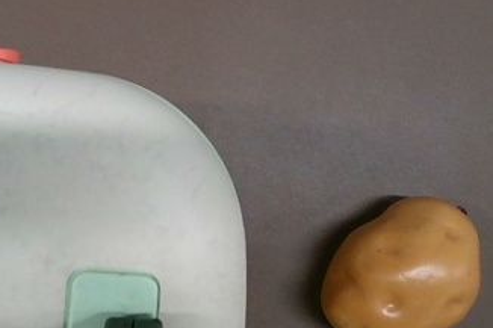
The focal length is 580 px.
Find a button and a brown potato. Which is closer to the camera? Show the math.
Button: pixel (112, 304), depth ≈ 16.0 cm
Brown potato: pixel (403, 272), depth ≈ 28.9 cm
Compare the depths: 16.0 < 28.9
Answer: button
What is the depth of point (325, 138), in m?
0.348
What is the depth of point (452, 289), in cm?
28.9
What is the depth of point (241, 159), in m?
0.348
